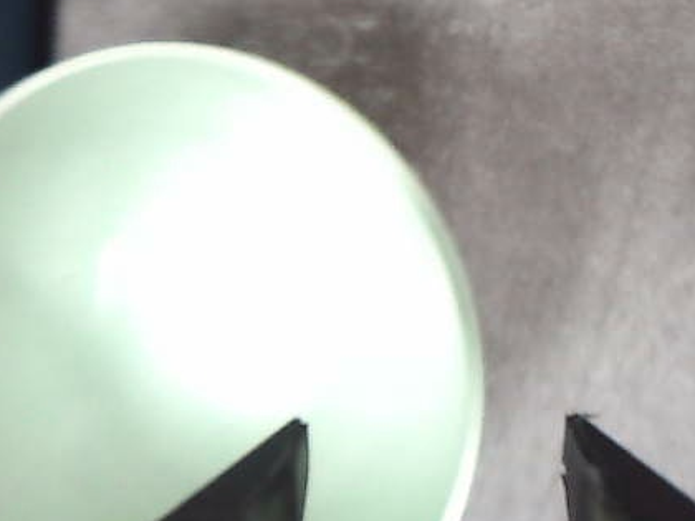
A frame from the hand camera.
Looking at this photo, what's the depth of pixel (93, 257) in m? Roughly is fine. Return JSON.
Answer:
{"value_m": 0.21}
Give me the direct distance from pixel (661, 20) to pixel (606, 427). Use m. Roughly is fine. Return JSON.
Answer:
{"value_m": 0.10}
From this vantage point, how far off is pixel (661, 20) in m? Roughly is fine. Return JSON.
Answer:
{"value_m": 0.18}
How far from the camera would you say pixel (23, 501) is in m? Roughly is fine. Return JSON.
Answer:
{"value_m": 0.20}
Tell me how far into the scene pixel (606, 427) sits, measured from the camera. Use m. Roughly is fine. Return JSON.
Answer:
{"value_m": 0.19}
